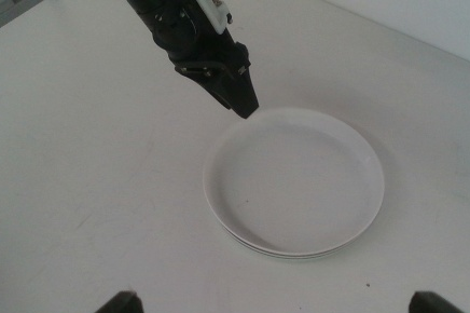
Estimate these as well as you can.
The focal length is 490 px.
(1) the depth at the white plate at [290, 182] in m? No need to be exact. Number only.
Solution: 0.52
